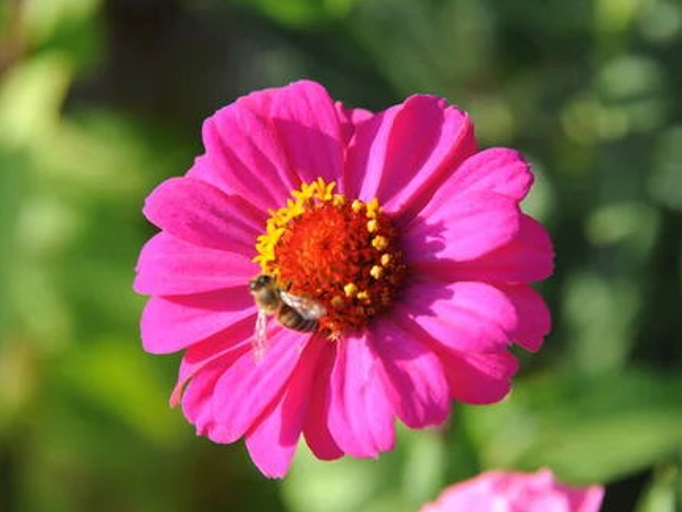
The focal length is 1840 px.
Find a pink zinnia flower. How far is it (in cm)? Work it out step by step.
Pixel: (346, 255)
Endpoints: (141, 321), (542, 229)
Apparent size = √((542 - 141)² + (321 - 229)²) = 411 px
Real size ≈ 7.0 cm
Distance = focal length × real size / apparent size = 1840 × 7.0 / 411 = 31.3 cm
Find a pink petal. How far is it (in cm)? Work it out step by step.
Pixel: (284, 419)
Endpoints: (262, 473), (319, 338)
Apparent size = √((319 - 262)² + (473 - 338)²) = 147 px
Real size ≈ 2.4 cm
Distance = focal length × real size / apparent size = 1840 × 2.4 / 147 = 30.0 cm
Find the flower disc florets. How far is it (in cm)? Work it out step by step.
Pixel: (333, 255)
Endpoints: (283, 207), (389, 307)
Apparent size = √((389 - 283)² + (307 - 207)²) = 146 px
Real size ≈ 2.5 cm
Distance = focal length × real size / apparent size = 1840 × 2.5 / 146 = 31.5 cm
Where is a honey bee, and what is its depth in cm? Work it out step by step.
Pixel: (280, 310)
Endpoints: (256, 304), (322, 315)
Apparent size = √((322 - 256)² + (315 - 304)²) = 67 px
Real size ≈ 1.1 cm
Distance = focal length × real size / apparent size = 1840 × 1.1 / 67 = 30.2 cm
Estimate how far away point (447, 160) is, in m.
0.312
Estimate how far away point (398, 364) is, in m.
0.305
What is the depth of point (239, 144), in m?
0.315
